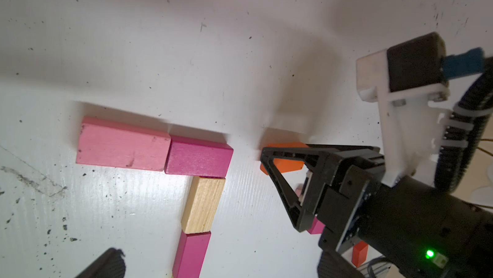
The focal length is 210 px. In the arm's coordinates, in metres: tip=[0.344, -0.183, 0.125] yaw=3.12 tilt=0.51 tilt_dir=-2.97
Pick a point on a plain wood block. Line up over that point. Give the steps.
Plain wood block: pixel (206, 190)
Where the gripper would land: (168, 168)
Gap right in the picture ≈ 0.034 m
Gap up in the picture ≈ -0.031 m
Picture right, in the arm's axes = (cos(yaw), sin(yaw)) = (cos(3.12), sin(3.12)) = (-1.000, 0.022)
Picture up, in the arm's axes = (-sin(yaw), cos(yaw)) = (-0.022, -1.000)
Move = gap right × picture right + gap up × picture up = 0.034 × (-1.000, 0.022) + (-0.031) × (-0.022, -1.000) = (-0.033, 0.032) m
Goal = tip + move = (0.344, -0.183) + (-0.033, 0.032) = (0.311, -0.151) m
Distance to move = √((-0.033)² + 0.032²) = 0.046 m
Lined up already (within 0.02 m)? 0.046 ≥ 0.02, so no
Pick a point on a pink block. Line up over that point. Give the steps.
Pink block: pixel (113, 144)
Where the gripper would land: (168, 168)
Gap right in the picture ≈ -0.037 m
Gap up in the picture ≈ 0.026 m
Picture right, in the arm's axes = (cos(yaw), sin(yaw)) = (cos(3.12), sin(3.12)) = (-1.000, 0.022)
Picture up, in the arm's axes = (-sin(yaw), cos(yaw)) = (-0.022, -1.000)
Move = gap right × picture right + gap up × picture up = -0.037 × (-1.000, 0.022) + 0.026 × (-0.022, -1.000) = (0.036, -0.027) m
Goal = tip + move = (0.344, -0.183) + (0.036, -0.027) = (0.380, -0.210) m
Distance to move = √(0.036² + (-0.027)²) = 0.045 m
Lined up already (within 0.02 m)? 0.045 ≥ 0.02, so no
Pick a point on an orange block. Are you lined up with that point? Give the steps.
Orange block: pixel (282, 162)
Where the gripper would land: (168, 168)
Gap right in the picture ≈ 0.126 m
Gap up in the picture ≈ -0.023 m, after correcting for the viewing angle (in raw pixels, the point is above the landing spot)
Picture right, in the arm's axes = (cos(yaw), sin(yaw)) = (cos(3.12), sin(3.12)) = (-1.000, 0.022)
Picture up, in the arm's axes = (-sin(yaw), cos(yaw)) = (-0.022, -1.000)
Move = gap right × picture right + gap up × picture up = 0.126 × (-1.000, 0.022) + (-0.023) × (-0.022, -1.000) = (-0.125, 0.026) m
Goal = tip + move = (0.344, -0.183) + (-0.125, 0.026) = (0.219, -0.157) m
Distance to move = √((-0.125)² + 0.026²) = 0.128 m
Lined up (within 0.02 m)? 0.128 ≥ 0.02, so no
